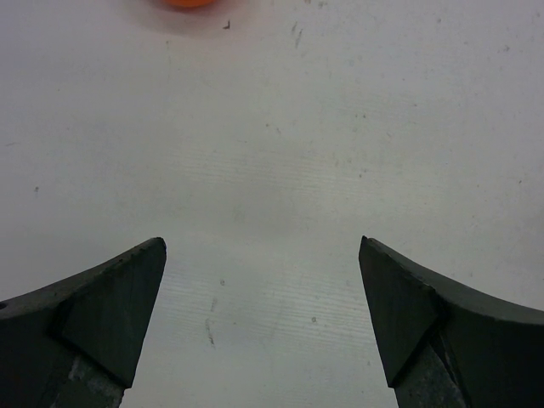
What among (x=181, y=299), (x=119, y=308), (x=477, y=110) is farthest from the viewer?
(x=477, y=110)

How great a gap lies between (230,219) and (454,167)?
22.4 cm

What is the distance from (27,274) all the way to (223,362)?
0.197 meters

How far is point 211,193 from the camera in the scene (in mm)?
311

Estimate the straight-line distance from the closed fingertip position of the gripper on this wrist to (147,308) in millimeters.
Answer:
49

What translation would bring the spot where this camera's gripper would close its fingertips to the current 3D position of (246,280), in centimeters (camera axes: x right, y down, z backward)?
(-2.0, 4.5, -16.2)

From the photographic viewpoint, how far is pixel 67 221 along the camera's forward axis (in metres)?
0.303

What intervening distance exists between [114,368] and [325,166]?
25.2 centimetres

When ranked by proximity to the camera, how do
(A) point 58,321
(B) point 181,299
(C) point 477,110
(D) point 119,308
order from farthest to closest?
(C) point 477,110 → (B) point 181,299 → (D) point 119,308 → (A) point 58,321

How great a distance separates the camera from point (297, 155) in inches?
12.47

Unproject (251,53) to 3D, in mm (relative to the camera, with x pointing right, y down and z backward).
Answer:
(-25, -147, -318)

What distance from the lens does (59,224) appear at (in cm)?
30.3

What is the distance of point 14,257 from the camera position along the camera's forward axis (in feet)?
0.984

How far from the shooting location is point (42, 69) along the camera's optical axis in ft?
1.009

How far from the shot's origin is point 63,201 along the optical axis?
30.4cm

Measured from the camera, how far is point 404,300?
0.321ft

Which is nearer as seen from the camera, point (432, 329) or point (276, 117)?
point (432, 329)

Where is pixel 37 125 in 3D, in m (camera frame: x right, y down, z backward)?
(-0.223, -0.076, -0.305)

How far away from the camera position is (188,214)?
0.309 m

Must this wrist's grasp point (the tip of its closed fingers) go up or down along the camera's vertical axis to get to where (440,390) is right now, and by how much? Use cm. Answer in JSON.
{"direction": "down", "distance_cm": 2.0}

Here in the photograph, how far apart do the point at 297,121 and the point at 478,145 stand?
183 millimetres

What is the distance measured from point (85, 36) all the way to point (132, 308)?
0.307 meters

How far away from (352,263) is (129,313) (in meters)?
0.237

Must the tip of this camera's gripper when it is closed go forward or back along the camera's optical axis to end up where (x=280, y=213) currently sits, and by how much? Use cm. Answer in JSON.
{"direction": "forward", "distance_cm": 16.6}

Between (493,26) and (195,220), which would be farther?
(493,26)

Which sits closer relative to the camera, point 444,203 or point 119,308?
point 119,308

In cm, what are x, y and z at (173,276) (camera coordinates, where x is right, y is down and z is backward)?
(-9.6, 6.5, -30.7)
